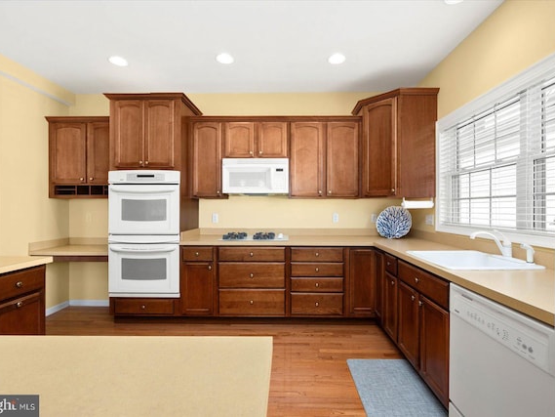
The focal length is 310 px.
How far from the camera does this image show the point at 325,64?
3125mm

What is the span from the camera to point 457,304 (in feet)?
5.38

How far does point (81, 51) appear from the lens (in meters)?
2.92

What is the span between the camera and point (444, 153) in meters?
3.01

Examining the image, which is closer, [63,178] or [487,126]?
[487,126]

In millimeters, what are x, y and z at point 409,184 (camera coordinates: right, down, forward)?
(1333, -247, 3135)

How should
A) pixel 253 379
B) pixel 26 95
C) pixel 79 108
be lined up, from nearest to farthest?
pixel 253 379, pixel 26 95, pixel 79 108

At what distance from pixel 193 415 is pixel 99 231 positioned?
159 inches

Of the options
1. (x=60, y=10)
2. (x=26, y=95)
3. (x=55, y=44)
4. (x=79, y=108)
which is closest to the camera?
(x=60, y=10)

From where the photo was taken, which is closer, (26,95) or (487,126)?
(487,126)

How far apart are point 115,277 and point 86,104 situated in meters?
2.27

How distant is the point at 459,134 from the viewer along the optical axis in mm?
2767

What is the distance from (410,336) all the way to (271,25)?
2612mm

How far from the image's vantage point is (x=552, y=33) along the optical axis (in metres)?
1.72

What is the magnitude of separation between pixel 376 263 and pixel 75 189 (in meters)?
3.50

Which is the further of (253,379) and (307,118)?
(307,118)

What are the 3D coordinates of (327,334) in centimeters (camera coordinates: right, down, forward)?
(49, 124, 306)

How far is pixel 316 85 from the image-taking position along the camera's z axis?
3.64 m

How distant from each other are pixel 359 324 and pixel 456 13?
288 centimetres

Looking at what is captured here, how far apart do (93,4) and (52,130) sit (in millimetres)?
1977

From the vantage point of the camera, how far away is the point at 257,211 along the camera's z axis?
154 inches

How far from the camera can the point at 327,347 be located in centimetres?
278

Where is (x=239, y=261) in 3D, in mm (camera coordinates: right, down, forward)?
(-397, 553, 3296)
